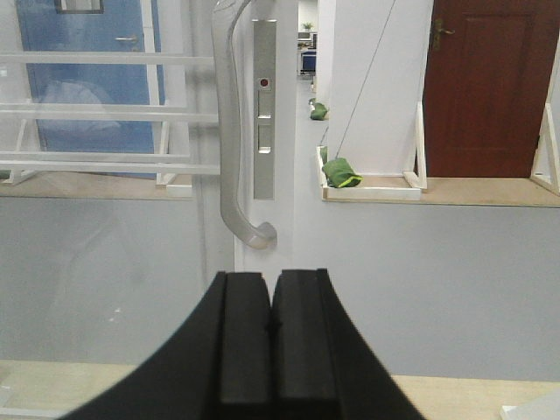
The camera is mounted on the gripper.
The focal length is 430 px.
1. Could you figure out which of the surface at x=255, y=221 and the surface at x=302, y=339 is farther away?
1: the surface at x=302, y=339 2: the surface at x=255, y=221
2
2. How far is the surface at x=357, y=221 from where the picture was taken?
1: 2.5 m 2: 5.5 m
1
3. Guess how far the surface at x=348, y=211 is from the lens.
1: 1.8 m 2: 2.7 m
2
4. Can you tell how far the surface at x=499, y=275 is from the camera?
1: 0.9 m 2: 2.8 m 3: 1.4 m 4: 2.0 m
4
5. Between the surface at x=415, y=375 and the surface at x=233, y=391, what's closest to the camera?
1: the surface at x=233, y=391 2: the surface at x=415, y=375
1
